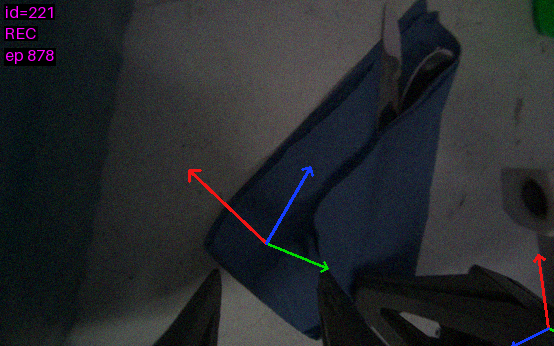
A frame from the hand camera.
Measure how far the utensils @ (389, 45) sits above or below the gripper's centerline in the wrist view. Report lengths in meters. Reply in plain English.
In the gripper's frame, the utensils @ (389, 45) sits relative to its pointing line, up or down, at 0.099 meters up.

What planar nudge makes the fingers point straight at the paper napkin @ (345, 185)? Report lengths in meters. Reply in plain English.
In its own frame, the gripper should go toward the paper napkin @ (345, 185) by 0.044 meters to the right and 0.029 meters up.

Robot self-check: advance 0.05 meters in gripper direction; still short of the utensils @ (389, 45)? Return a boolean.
True

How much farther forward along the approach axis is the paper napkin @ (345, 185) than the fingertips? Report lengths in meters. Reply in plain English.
The axial distance from the jaws to the paper napkin @ (345, 185) is 0.038 meters.

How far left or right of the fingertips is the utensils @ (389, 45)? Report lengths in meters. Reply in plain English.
The lateral offset of the utensils @ (389, 45) from the gripper fingertips is 0.076 meters to the right.

